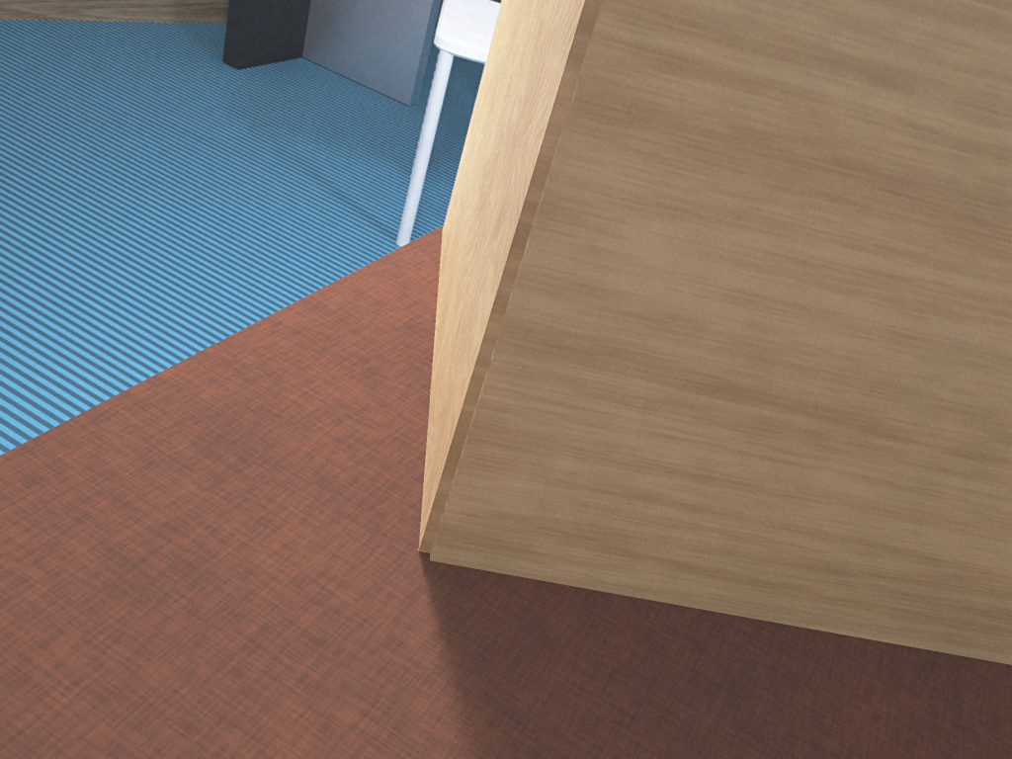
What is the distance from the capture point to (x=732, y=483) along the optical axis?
0.32 metres

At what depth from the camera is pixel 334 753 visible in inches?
10.32

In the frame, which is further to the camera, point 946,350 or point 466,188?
point 466,188

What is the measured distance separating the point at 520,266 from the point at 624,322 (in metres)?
0.04

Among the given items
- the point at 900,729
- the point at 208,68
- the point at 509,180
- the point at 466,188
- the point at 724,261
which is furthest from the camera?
the point at 208,68

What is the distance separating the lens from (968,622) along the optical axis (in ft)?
1.16

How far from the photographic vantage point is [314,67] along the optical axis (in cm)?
293.3

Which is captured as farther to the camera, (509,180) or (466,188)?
(466,188)

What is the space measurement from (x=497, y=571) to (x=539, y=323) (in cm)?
10.0

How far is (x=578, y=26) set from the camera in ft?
0.78

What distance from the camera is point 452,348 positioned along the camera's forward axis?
14.34 inches

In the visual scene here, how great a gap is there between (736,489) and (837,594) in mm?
65

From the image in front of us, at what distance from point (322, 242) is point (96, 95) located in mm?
784

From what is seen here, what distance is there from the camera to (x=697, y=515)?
322 millimetres

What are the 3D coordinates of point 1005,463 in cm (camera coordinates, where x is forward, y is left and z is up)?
(31.3, -16.1, -2.7)

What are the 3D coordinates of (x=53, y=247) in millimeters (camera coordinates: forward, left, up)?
(1758, 818, 239)

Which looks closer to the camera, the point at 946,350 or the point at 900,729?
the point at 946,350

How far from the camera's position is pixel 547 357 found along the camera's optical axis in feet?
0.94

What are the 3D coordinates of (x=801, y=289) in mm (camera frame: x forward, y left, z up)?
(275, -84, 26)

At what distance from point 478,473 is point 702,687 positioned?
0.332 feet

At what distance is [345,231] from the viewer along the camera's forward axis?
6.930 feet

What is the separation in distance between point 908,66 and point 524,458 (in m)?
0.15

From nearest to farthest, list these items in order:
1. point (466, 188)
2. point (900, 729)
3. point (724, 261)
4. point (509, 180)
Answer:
point (724, 261) → point (509, 180) → point (900, 729) → point (466, 188)
